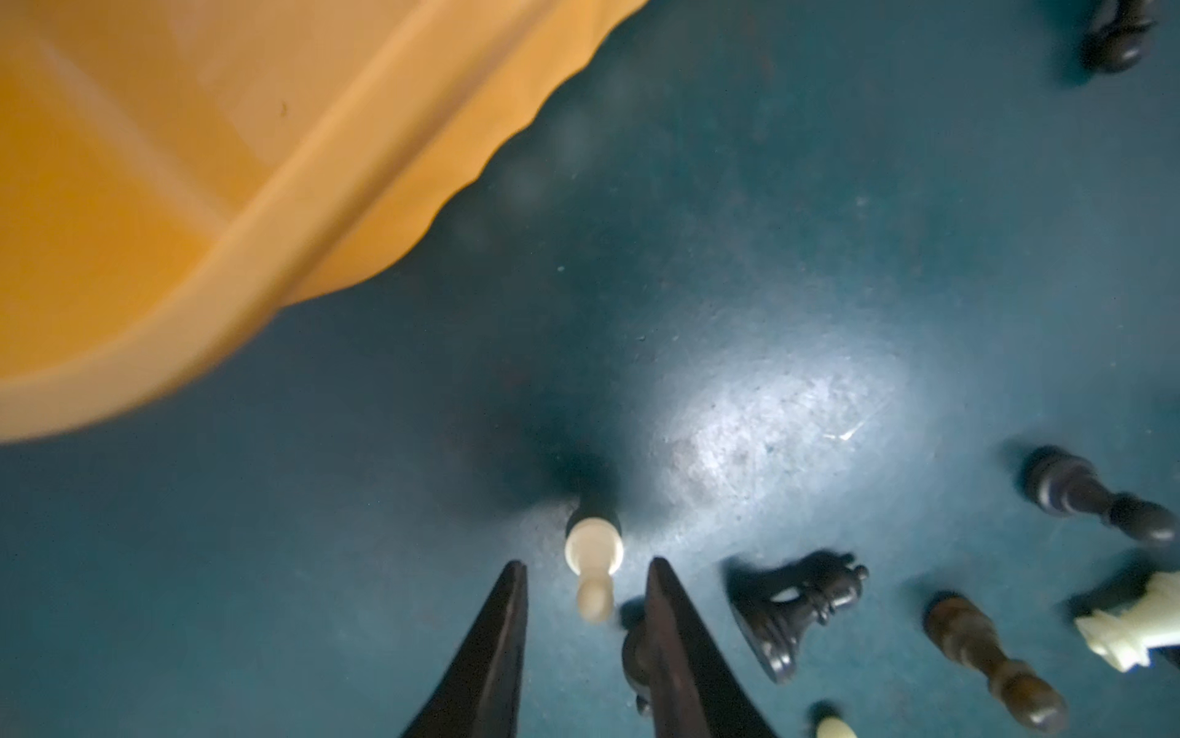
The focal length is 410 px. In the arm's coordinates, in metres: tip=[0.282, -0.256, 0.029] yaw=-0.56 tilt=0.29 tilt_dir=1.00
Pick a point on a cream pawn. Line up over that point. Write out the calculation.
Cream pawn: pixel (594, 550)
Spot straight below the gripper: (585, 591)
Error right in the picture ≈ 0.001 m
Error up in the picture ≈ 0.003 m
Picture right, in the arm's axes = (cos(yaw), sin(yaw)) = (cos(-0.56), sin(-0.56)) = (0.847, -0.531)
Picture up, in the arm's axes = (-sin(yaw), cos(yaw)) = (0.531, 0.847)
Move = error right × picture right + error up × picture up = 0.001 × (0.847, -0.531) + 0.003 × (0.531, 0.847) = (0.002, 0.002) m
New position = tip + move = (0.282, -0.256) + (0.002, 0.002) = (0.284, -0.254) m
Distance to move = √(0.002² + 0.002²) = 0.003 m
Lined up already (within 0.02 m)? 0.003 < 0.02, so yes
